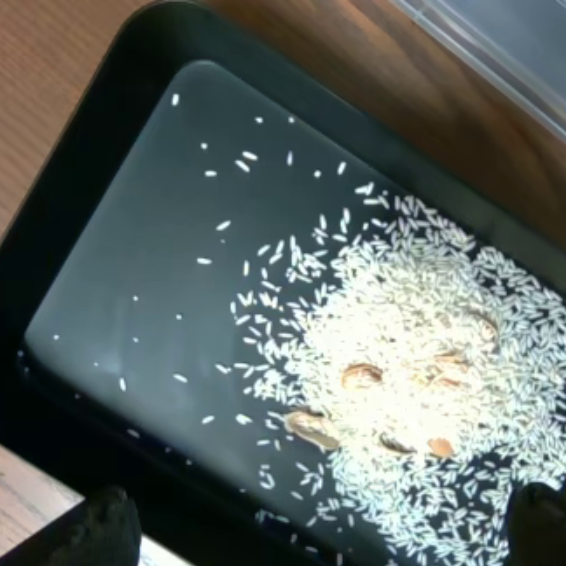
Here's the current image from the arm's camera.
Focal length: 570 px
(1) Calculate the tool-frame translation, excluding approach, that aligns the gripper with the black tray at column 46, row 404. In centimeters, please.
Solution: left: 12.5 centimeters; down: 8.0 centimeters
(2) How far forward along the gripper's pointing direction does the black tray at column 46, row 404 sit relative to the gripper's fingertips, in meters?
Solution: 0.146 meters
